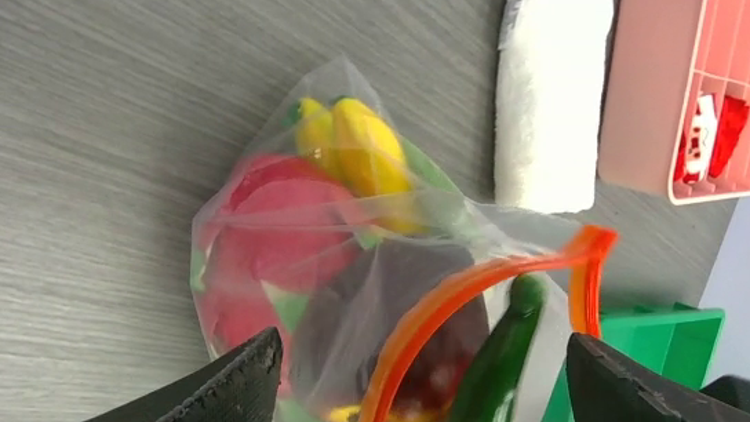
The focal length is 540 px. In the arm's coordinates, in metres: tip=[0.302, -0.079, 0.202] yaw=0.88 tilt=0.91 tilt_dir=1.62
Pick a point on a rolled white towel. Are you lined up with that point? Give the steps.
Rolled white towel: pixel (556, 76)
Spot straight below the gripper: (180, 224)
Error right in the picture ≈ 0.246 m
Error up in the picture ≈ 0.076 m
Picture right, in the arm's axes = (cos(yaw), sin(yaw)) = (cos(0.88), sin(0.88)) = (0.637, 0.771)
Picture up, in the arm's axes = (-sin(yaw), cos(yaw)) = (-0.771, 0.637)
Move = error right · picture right + error up · picture up = 0.246 · (0.637, 0.771) + 0.076 · (-0.771, 0.637) = (0.098, 0.238) m
New position = tip + move = (0.302, -0.079) + (0.098, 0.238) = (0.400, 0.159) m
Length of the move = √(0.098² + 0.238²) = 0.257 m
Lined up (within 0.02 m)? 0.257 ≥ 0.02, so no
